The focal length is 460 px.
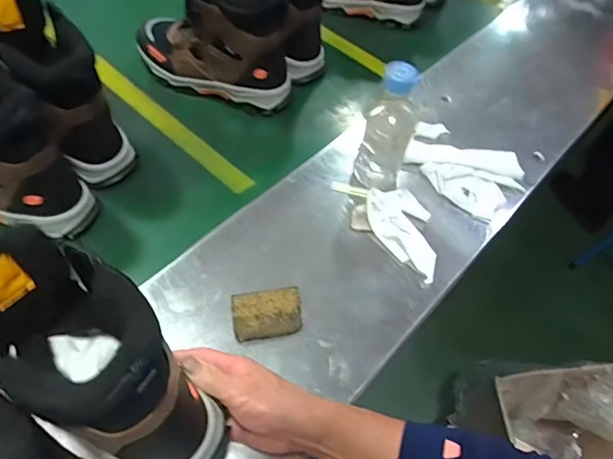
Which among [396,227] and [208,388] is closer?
[208,388]

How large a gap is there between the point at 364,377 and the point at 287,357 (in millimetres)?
79

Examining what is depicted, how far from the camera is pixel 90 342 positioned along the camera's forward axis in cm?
37.6

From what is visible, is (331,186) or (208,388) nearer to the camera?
(208,388)

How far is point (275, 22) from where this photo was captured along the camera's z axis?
1.948 feet

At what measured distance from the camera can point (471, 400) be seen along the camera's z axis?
0.971 meters

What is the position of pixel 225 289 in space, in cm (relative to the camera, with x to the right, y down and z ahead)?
(-8.8, 6.5, 50.1)

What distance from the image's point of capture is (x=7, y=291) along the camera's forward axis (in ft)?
0.993

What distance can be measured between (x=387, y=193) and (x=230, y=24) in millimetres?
289

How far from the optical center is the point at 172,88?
70.9cm

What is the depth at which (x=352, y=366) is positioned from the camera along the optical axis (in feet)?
1.532

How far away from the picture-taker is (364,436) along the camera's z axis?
1.201 ft

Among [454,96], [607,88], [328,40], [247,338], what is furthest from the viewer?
[607,88]

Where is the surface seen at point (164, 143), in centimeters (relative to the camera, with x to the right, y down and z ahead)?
(-19.5, -11.9, 63.9)

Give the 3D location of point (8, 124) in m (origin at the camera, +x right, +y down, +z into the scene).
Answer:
(-0.268, -0.094, 0.419)

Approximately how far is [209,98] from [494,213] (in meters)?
0.432

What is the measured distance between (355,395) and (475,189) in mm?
309

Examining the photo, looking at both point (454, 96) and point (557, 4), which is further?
point (557, 4)

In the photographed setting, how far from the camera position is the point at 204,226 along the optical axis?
23.20 inches

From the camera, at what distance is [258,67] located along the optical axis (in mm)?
638

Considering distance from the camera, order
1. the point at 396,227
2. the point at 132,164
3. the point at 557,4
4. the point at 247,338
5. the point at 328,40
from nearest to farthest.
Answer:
1. the point at 247,338
2. the point at 396,227
3. the point at 132,164
4. the point at 328,40
5. the point at 557,4

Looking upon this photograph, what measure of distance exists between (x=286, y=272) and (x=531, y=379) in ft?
2.399

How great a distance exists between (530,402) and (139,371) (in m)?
0.982
